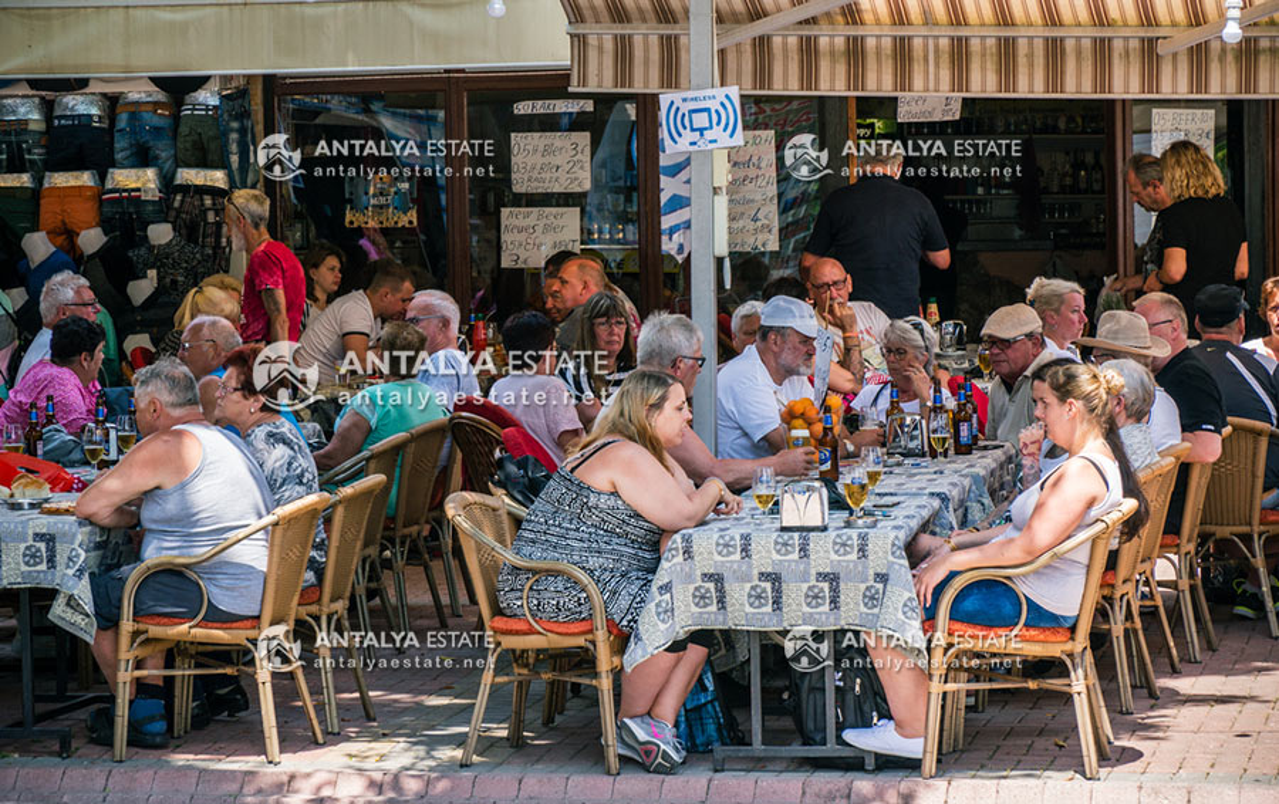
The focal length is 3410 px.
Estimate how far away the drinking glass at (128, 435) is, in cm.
1403.1
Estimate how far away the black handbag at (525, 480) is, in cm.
1204.7
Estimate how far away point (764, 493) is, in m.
10.866
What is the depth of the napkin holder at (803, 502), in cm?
1009.1
